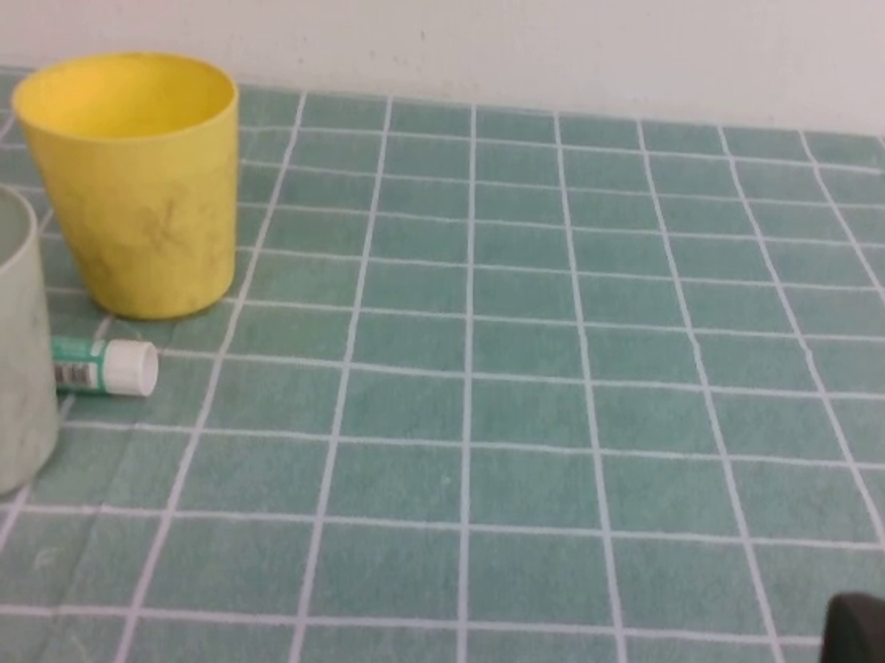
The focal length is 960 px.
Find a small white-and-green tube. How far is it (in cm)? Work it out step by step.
Location: (107, 366)
Edge pixels: (102, 393), (106, 340)
Size in the image = sqrt((106 - 102)^2 + (393 - 340)^2) = 53 px
Physical size: about 1.8 cm
Depth = focal length * physical size / size in the image = 960 * 1.8 / 53 = 32.6 cm
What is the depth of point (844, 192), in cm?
49.3
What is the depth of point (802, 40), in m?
0.524
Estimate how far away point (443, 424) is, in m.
0.340
